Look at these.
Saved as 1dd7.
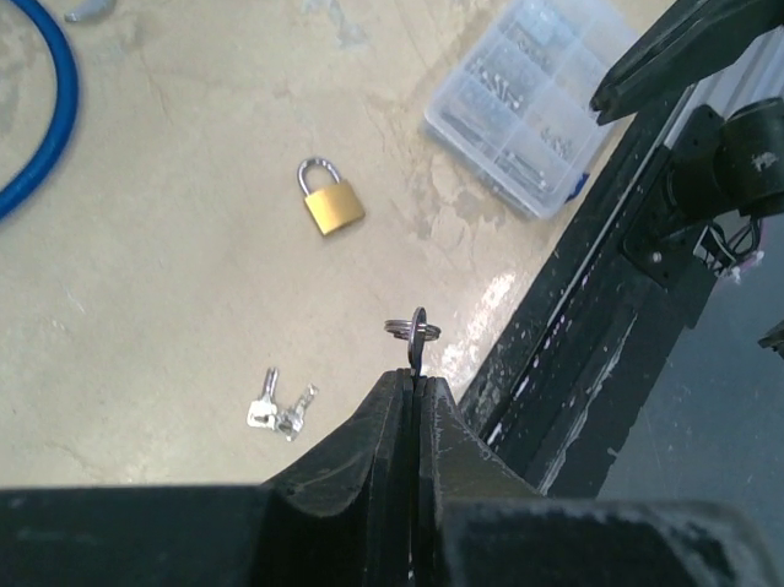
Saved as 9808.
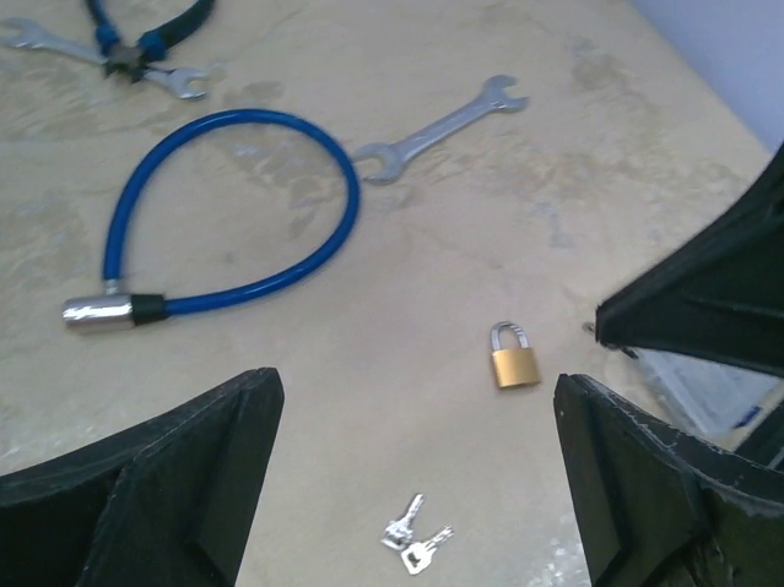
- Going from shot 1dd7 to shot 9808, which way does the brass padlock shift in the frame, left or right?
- Right.
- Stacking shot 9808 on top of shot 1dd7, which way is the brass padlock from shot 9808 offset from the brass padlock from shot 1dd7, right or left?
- Right.
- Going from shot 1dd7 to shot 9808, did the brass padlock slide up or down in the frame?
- Down.
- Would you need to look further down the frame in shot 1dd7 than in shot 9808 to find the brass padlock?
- No.
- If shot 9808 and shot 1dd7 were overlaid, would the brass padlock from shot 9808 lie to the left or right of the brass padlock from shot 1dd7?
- Right.
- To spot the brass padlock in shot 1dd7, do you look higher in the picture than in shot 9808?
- Yes.
